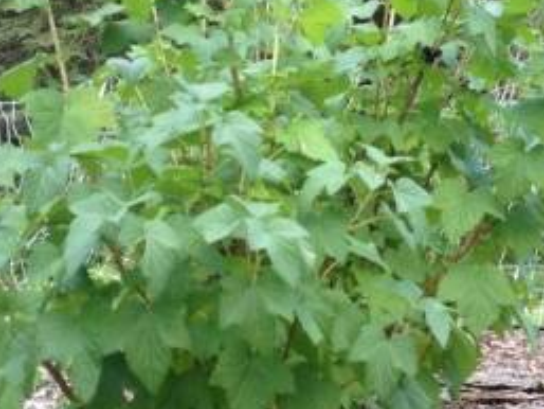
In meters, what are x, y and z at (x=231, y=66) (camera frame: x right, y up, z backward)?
(-0.07, 0.23, -2.14)

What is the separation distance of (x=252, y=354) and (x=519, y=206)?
0.66m

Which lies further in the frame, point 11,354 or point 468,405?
point 468,405

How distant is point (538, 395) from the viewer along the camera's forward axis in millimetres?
4044

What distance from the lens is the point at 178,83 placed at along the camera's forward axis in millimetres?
2049

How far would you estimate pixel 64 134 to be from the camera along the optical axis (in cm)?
198

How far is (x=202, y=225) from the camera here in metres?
1.74

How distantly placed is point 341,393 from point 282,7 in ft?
2.28

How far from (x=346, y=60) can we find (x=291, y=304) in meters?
0.59

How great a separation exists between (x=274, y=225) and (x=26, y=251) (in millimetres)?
767

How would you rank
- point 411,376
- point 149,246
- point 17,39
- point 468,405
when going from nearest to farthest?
point 149,246 → point 411,376 → point 468,405 → point 17,39

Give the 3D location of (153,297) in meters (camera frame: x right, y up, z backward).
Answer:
(-0.17, -0.13, -1.84)

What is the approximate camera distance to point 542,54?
7.55 ft

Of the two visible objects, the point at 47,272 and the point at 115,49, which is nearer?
the point at 47,272

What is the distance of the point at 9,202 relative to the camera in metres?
2.13

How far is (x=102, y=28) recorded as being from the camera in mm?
2384

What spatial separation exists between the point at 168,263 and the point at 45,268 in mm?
287

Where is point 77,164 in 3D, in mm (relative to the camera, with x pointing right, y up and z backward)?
(-310, 65, -2027)

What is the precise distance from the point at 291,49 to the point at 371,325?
2.11 ft

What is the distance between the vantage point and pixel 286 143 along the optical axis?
197 centimetres

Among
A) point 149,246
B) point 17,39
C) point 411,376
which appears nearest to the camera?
point 149,246

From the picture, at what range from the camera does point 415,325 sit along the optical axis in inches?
89.6

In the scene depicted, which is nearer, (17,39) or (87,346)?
(87,346)
